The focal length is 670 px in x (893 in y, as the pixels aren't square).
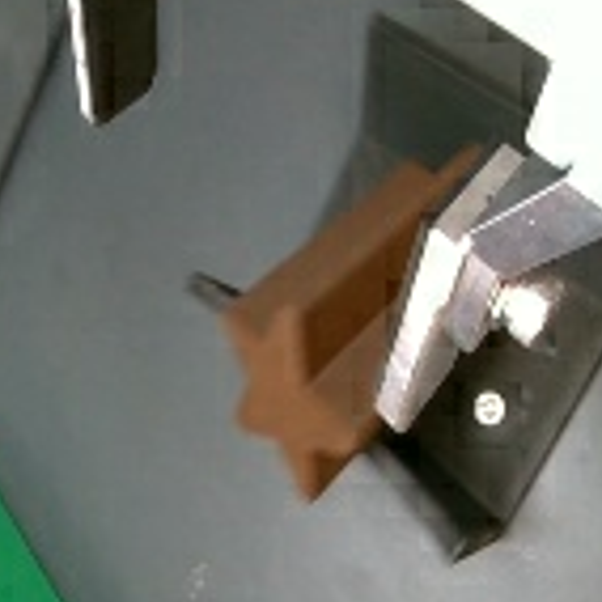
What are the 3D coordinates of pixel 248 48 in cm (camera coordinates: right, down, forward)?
(-2.8, -9.7, 34.6)

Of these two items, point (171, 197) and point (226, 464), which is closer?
point (226, 464)

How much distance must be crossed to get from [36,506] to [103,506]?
0.05 meters

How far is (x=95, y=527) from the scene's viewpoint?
13.83 inches

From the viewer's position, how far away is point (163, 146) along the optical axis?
14.27 inches

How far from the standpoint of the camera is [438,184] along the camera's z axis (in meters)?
0.23

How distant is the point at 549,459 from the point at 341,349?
0.348ft

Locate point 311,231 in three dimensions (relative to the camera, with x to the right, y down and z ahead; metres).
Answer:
(0.004, -0.024, 0.317)

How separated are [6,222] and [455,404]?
29.5 cm

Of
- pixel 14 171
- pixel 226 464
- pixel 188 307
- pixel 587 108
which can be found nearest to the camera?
pixel 587 108

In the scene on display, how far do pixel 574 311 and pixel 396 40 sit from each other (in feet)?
0.33

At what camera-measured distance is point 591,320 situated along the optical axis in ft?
0.84

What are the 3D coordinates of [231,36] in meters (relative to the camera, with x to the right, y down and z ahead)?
(-0.037, -0.104, 0.352)

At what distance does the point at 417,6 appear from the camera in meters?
0.31

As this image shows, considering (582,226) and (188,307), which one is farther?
(188,307)

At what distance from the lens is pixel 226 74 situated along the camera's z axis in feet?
1.15

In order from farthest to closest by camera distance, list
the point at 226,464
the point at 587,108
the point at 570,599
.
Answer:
the point at 226,464, the point at 570,599, the point at 587,108

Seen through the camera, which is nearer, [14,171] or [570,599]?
[570,599]

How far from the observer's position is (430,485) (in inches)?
8.91

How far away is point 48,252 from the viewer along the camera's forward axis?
0.39 meters

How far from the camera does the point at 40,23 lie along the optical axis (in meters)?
0.40

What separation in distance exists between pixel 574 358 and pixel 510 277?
0.538 feet
